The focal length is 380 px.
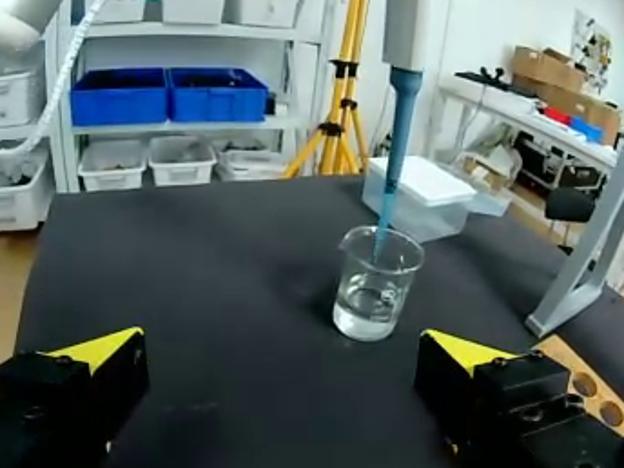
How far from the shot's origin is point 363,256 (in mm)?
316

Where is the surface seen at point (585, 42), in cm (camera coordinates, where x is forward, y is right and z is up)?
(311.7, 317.1, 205.5)

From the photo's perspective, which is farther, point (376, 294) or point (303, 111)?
point (303, 111)

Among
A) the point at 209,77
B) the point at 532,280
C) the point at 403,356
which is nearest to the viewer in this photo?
the point at 403,356

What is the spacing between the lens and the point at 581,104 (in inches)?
94.12

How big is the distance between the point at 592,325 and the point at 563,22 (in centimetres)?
407.4

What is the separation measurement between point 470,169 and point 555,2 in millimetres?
2445

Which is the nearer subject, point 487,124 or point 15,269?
point 15,269

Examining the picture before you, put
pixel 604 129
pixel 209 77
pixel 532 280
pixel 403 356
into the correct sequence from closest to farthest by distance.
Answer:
pixel 403 356
pixel 532 280
pixel 209 77
pixel 604 129

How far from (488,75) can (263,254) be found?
2361mm

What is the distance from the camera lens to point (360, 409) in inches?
10.29

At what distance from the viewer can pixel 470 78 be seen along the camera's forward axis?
2.126 metres

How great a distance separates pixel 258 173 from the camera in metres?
1.802

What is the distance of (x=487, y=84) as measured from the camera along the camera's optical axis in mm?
2046

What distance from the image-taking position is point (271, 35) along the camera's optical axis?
1455 mm

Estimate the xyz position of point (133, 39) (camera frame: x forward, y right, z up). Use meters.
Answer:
(1.664, -0.934, 1.016)

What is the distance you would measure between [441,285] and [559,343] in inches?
7.53

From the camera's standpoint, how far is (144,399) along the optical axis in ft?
0.765

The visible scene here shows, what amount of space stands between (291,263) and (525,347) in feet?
0.858

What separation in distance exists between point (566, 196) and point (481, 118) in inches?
74.81

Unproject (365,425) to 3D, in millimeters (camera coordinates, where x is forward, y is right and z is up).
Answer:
(249, 40, -138)

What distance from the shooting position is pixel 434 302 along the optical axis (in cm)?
37.9

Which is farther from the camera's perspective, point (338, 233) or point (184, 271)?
point (338, 233)
